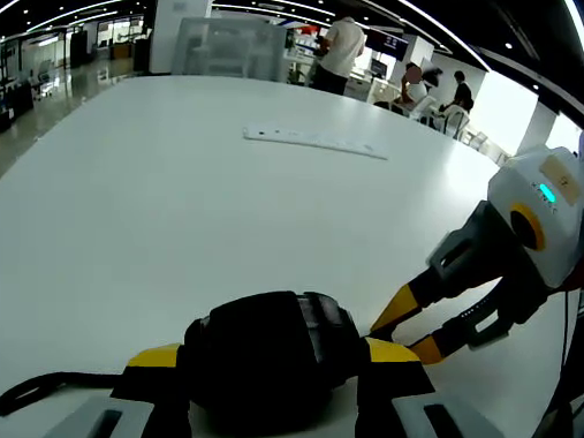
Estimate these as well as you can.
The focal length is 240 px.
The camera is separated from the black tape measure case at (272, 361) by 8 cm.
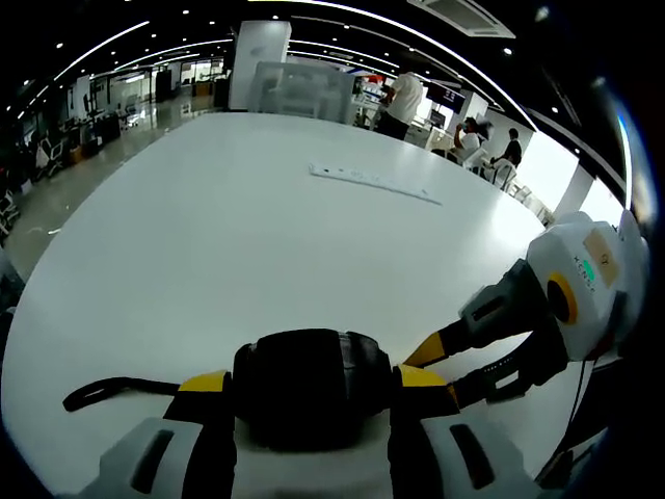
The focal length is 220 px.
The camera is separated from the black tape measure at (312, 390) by 7 cm.
